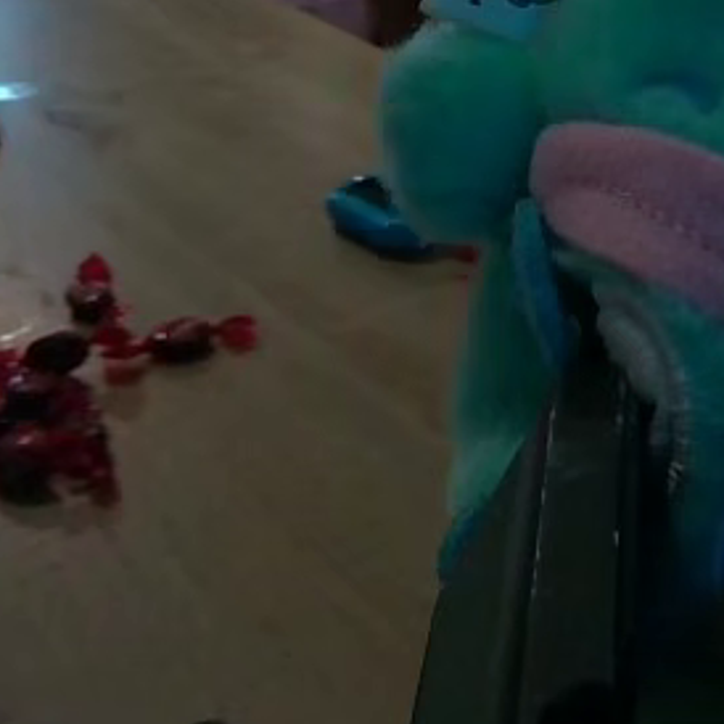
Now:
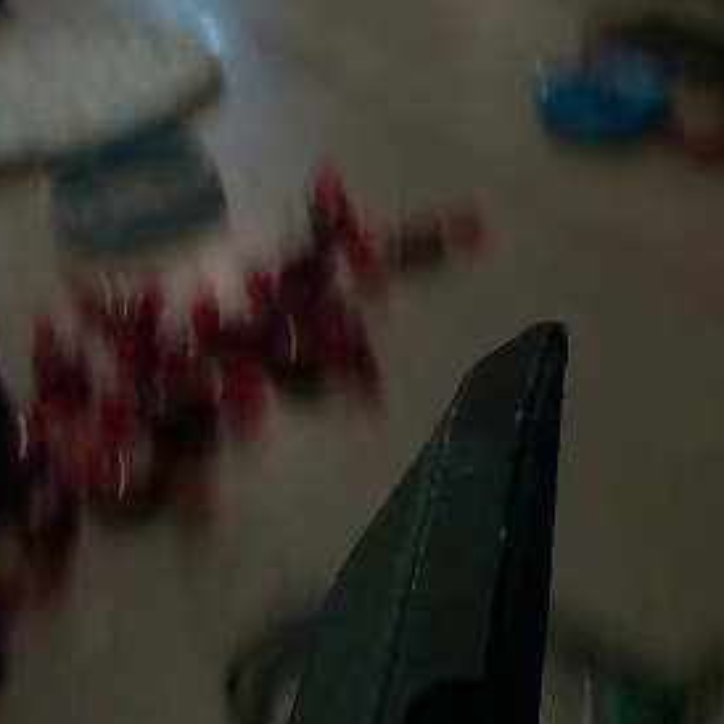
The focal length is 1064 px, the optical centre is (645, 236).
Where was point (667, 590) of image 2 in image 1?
out of view
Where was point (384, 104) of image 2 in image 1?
[171, 184]
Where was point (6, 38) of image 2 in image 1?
out of view
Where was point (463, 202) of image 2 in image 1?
[239, 298]
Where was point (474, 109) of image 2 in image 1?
[266, 200]
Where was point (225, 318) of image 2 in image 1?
out of view
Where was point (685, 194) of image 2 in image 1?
[468, 311]
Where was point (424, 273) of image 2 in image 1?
[183, 375]
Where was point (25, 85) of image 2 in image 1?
out of view
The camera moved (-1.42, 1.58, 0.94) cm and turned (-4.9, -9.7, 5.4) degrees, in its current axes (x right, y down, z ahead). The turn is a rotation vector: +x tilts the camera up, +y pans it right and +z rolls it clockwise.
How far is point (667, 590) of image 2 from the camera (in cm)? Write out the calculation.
Match in image 1: out of view, so can't triangulate
Depth ≈ 29.6 cm
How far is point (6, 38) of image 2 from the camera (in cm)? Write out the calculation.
Match in image 1: out of view, so can't triangulate
Depth ≈ 73.5 cm
